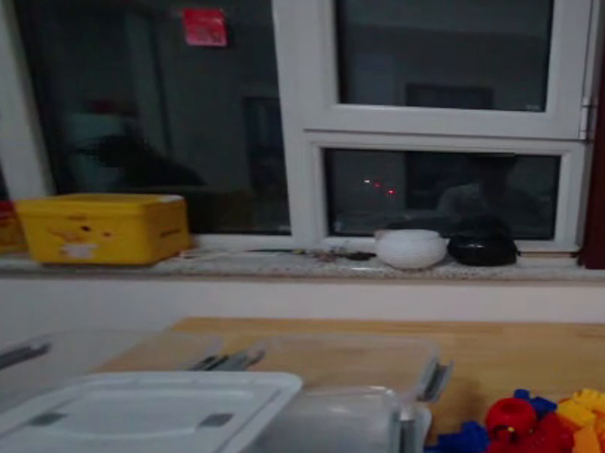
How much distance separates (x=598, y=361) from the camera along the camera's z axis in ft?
2.206

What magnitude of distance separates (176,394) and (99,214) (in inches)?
23.67

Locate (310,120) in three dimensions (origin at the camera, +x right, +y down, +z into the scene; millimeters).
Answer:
(20, -279, 1031)

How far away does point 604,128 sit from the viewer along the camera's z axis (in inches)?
28.96

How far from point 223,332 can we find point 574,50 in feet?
3.061

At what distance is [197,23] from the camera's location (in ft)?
3.563

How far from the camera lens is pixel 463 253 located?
887 millimetres

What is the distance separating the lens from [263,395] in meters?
0.498

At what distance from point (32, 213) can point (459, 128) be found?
76.5 cm

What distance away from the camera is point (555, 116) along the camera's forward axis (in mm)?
863

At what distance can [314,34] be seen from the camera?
0.966 m

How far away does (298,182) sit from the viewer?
1.084 m

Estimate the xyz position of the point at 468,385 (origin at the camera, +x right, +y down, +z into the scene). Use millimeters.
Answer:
(231, 320, 677)

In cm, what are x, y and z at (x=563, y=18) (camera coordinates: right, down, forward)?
(46.7, -54.1, 81.0)

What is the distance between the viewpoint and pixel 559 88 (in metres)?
0.845
